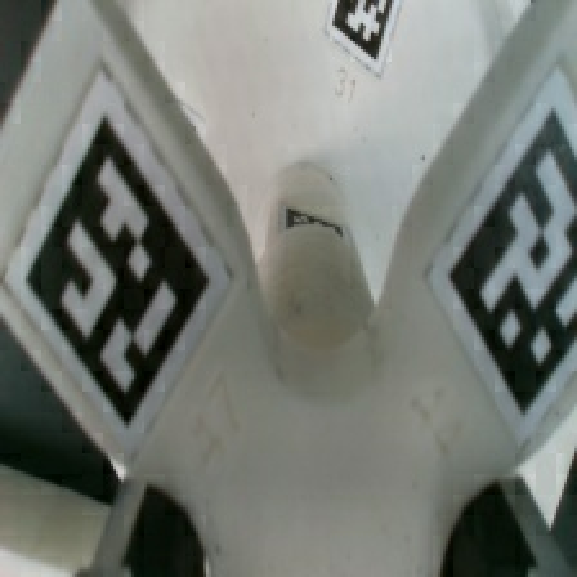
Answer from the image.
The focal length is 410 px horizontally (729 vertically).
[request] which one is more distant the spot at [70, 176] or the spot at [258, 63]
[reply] The spot at [258, 63]
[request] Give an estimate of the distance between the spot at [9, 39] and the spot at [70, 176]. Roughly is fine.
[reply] Roughly 6 inches
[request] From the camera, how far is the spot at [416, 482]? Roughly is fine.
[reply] Roughly 3 inches
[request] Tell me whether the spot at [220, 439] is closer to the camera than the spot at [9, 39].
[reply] Yep
